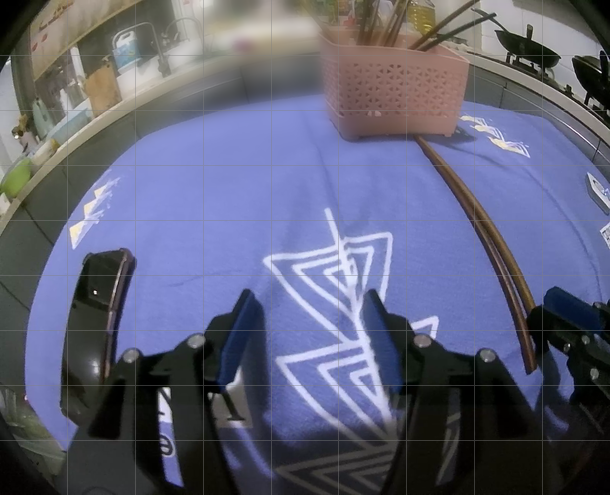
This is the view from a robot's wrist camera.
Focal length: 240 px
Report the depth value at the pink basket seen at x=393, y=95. From the viewpoint of this photo, the pink basket seen at x=393, y=95 is 7 in away.
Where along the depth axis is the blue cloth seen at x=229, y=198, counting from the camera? Seen from the camera, the blue cloth seen at x=229, y=198 lies at a depth of 7 in.
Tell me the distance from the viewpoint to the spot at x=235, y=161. The scene depth at the spot at x=235, y=161 is 9 in.
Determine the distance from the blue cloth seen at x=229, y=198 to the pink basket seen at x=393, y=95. The distance separating the blue cloth seen at x=229, y=198 and the pink basket seen at x=393, y=95 is roughly 7 in.
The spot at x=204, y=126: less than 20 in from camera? Yes
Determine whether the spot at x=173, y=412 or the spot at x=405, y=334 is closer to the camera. Of the spot at x=173, y=412 and the spot at x=405, y=334, the shallower in depth is the spot at x=173, y=412.
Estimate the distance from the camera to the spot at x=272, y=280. The range from the camera to the spot at x=272, y=280 is 5 in.
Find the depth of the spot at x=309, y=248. The camera's distance to the spot at x=309, y=248 comes out to 6 in.
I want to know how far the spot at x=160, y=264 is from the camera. Relative to the camera, the spot at x=160, y=264 sits at a depth of 6 in.
